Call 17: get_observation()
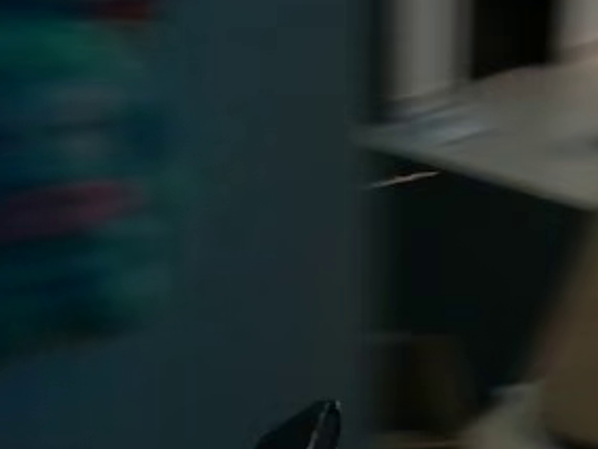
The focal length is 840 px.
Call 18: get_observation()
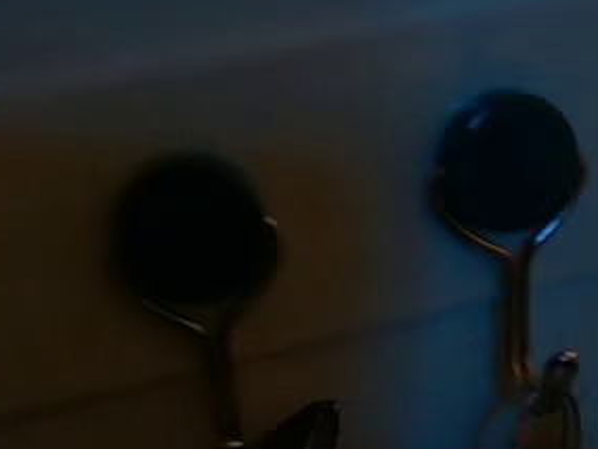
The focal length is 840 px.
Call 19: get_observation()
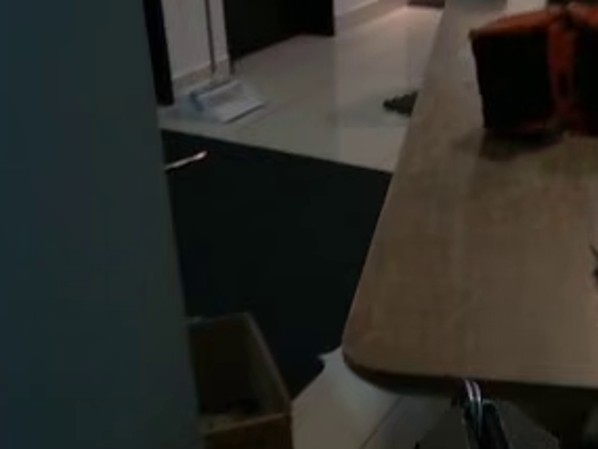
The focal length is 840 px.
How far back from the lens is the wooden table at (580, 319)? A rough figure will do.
45 centimeters
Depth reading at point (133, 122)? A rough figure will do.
37 centimeters
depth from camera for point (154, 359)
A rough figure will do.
41 centimeters
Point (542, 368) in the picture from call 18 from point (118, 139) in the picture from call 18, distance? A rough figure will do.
7 centimeters
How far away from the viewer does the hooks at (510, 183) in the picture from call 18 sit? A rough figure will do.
12 centimeters
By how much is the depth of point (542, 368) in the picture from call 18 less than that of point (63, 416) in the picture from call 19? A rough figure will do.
23 centimeters
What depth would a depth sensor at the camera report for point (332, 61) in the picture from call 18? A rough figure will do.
12 centimeters
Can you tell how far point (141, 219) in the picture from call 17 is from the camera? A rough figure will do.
28 centimeters
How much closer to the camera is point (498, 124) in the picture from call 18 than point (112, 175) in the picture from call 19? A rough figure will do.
24 centimeters
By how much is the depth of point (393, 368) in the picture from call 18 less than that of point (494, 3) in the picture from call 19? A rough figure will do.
103 centimeters
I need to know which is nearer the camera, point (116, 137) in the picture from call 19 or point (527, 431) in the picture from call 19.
Point (527, 431) in the picture from call 19
